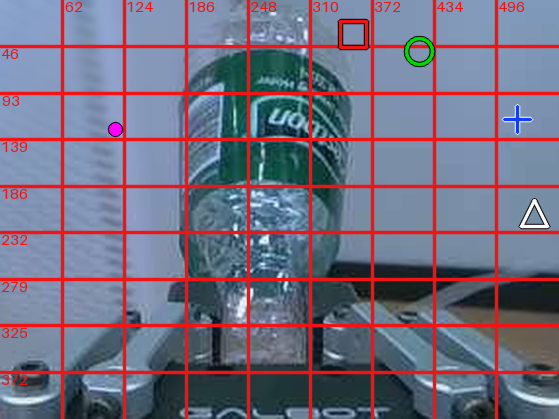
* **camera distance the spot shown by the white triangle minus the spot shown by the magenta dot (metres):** 0.379
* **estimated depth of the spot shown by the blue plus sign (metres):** 1.040
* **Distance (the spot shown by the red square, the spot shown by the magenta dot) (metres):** 0.485
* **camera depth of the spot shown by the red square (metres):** 1.065
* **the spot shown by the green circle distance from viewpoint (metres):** 1.055
